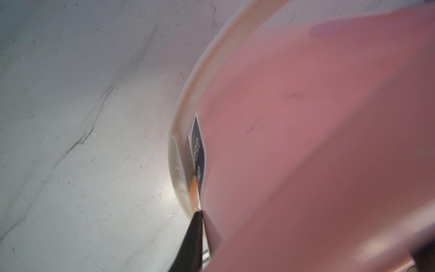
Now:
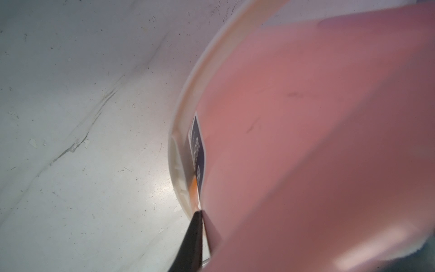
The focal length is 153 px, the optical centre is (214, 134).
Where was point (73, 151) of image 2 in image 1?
[82, 143]
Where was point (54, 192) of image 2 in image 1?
[69, 182]
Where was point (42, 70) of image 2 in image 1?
[49, 71]
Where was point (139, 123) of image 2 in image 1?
[139, 114]
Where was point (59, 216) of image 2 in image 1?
[75, 203]
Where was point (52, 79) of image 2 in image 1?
[58, 78]
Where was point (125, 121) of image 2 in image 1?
[126, 112]
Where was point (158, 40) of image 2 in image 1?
[149, 32]
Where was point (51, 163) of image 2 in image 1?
[64, 155]
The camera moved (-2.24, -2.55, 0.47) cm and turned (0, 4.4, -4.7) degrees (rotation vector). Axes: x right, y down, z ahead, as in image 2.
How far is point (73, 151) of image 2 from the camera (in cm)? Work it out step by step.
Same point in image 1: (82, 143)
Lens distortion: small
Without the rotation = (82, 143) rotated by (0, -4.4, 4.7) degrees = (60, 132)
Shift in y = 132 - 151 = -19 px
Pixels from centre = 132 - 134 = -2 px
Depth = (focal length × move down - pixels from centre × move ahead) / shift = (153 × (-2.55) - (-2) × 0.47) / (-19) = (-390.15 - (-0.94)) / (-19) = -389.21 / (-19) = 20.5 cm
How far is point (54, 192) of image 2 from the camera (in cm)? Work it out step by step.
Same point in image 1: (69, 182)
Lens distortion: small
Without the rotation = (69, 182) rotated by (0, -4.4, 4.7) degrees = (41, 172)
Shift in y = 172 - 192 = -20 px
Pixels from centre = 172 - 134 = 38 px
Depth = (focal length × move down - pixels from centre × move ahead) / shift = (153 × (-2.55) - 38 × 0.47) / (-20) = (-390.15 - 17.86) / (-20) = -408.01 / (-20) = 20.4 cm
